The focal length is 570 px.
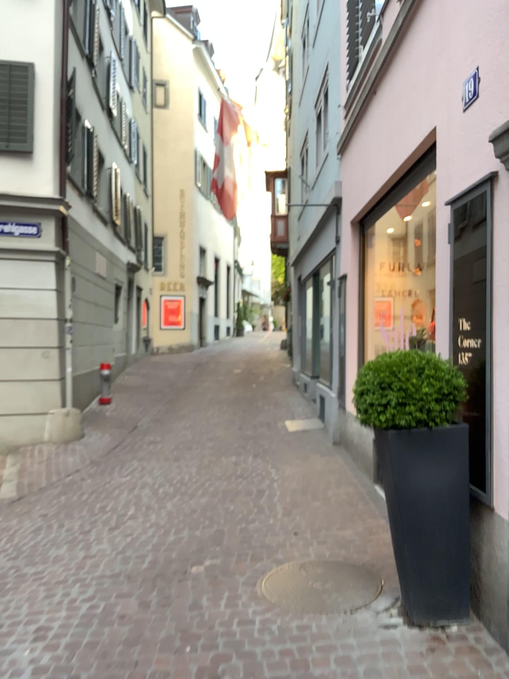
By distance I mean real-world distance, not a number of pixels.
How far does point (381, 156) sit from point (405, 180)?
543 mm

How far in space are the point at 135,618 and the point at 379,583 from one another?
1407 millimetres

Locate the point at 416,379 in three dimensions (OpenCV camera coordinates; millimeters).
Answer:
(796, 231, 2779)

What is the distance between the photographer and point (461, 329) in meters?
3.00

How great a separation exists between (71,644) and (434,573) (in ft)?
6.01

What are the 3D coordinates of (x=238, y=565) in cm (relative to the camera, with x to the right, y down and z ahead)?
(-10, 151, 370)

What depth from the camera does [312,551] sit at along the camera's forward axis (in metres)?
3.86

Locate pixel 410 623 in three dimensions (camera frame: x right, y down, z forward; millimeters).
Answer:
(783, 1446, 2824)

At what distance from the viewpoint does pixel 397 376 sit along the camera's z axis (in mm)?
2812

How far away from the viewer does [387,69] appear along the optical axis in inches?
184

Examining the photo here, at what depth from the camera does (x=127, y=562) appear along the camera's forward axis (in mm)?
3863

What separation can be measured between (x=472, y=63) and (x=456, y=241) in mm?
904

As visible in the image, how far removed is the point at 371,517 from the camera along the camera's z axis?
453cm

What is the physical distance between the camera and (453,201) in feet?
10.0

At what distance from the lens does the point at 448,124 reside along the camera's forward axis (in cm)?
323

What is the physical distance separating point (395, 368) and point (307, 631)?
1.38m

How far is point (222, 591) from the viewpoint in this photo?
131 inches
